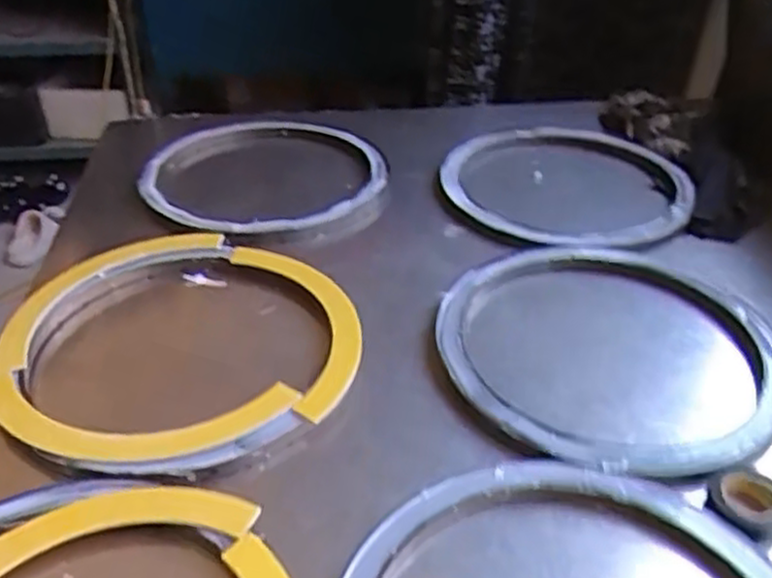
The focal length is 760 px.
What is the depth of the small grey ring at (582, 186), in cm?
102.0
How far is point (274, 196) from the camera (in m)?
1.040
